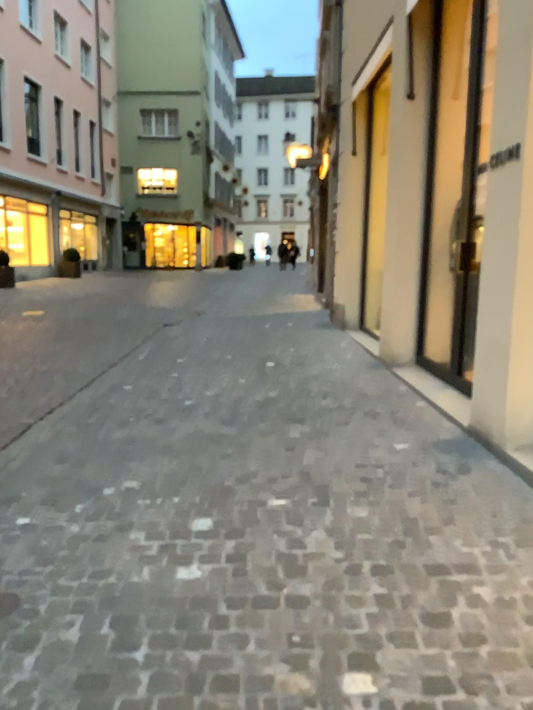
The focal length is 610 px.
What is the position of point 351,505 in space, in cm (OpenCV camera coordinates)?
(41, 73, 296)

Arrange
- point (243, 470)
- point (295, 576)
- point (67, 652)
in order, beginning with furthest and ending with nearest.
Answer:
1. point (243, 470)
2. point (295, 576)
3. point (67, 652)

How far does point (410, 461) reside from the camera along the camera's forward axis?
11.8ft

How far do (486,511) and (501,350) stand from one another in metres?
1.05

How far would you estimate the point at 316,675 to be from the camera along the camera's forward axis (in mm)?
1775

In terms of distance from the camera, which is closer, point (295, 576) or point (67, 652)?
point (67, 652)

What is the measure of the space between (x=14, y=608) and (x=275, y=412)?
2774 mm

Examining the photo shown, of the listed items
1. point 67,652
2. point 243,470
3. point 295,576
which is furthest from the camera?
point 243,470

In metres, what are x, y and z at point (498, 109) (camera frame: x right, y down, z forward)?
(1.29, -1.36, 3.42)

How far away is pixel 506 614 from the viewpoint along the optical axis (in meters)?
2.08

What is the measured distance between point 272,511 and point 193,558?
1.84 feet

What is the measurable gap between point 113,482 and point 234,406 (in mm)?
1694

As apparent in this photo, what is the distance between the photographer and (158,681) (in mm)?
1754

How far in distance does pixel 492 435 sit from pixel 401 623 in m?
1.87

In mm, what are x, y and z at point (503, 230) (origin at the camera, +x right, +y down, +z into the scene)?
(1358, -713, 3522)

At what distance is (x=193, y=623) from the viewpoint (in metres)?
2.03

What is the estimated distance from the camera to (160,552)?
8.24 feet

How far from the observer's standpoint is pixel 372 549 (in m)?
2.52

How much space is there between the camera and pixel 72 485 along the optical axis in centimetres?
328

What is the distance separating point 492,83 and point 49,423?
3.62 metres

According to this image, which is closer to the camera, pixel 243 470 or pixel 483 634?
pixel 483 634

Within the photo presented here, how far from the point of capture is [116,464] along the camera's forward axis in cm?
360

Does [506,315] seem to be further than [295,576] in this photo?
Yes
